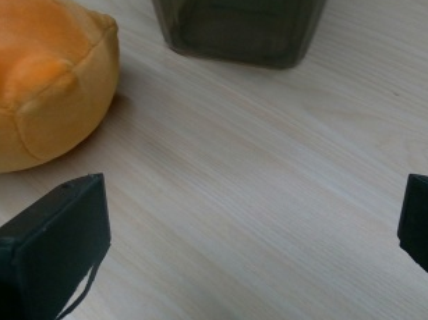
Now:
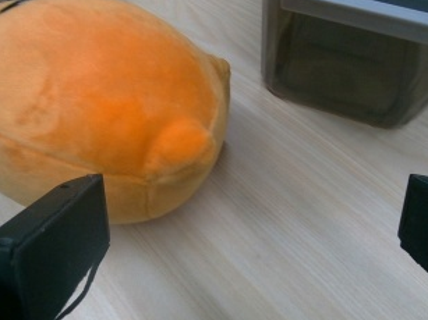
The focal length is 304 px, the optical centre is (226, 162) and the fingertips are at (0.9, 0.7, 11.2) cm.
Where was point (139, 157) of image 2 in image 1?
out of view
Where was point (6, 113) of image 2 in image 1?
out of view
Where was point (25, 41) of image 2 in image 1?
out of view
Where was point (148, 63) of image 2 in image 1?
out of view
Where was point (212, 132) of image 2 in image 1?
[82, 69]
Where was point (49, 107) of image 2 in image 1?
out of view
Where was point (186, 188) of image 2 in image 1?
[57, 119]
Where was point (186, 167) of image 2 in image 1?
[42, 90]
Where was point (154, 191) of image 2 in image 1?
[22, 122]
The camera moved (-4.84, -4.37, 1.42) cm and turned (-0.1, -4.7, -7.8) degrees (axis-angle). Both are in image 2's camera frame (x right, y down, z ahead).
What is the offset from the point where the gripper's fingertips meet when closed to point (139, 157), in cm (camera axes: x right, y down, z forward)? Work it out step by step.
In image 1: out of view, so can't triangulate
Estimated depth ~ 12.4 cm
Right of the camera = (x - centre x) * depth / focal length = (139 - 226) * 12.4 / 304 = -3.5 cm
Down from the camera = (y - centre y) * depth / focal length = (157 - 162) * 12.4 / 304 = -0.2 cm
From the fingertips = (right, down, depth) - fingertips = (-3.5, -0.2, 12.4) - (0.9, 0.7, 11.2) = (-4.4, -0.9, 1.2) cm
Is that point where the fingertips would close? maybe
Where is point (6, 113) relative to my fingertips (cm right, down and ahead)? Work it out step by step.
In image 1: out of view, so can't triangulate
Estimated depth ~ 12.0 cm
Right of the camera = (x - centre x) * depth / focal length = (6 - 226) * 12.0 / 304 = -8.7 cm
Down from the camera = (y - centre y) * depth / focal length = (113 - 162) * 12.0 / 304 = -1.9 cm
From the fingertips = (right, down, depth) - fingertips = (-8.7, -1.9, 12.0) - (0.9, 0.7, 11.2) = (-9.6, -2.6, 0.8) cm
Is that point where the fingertips would close? no
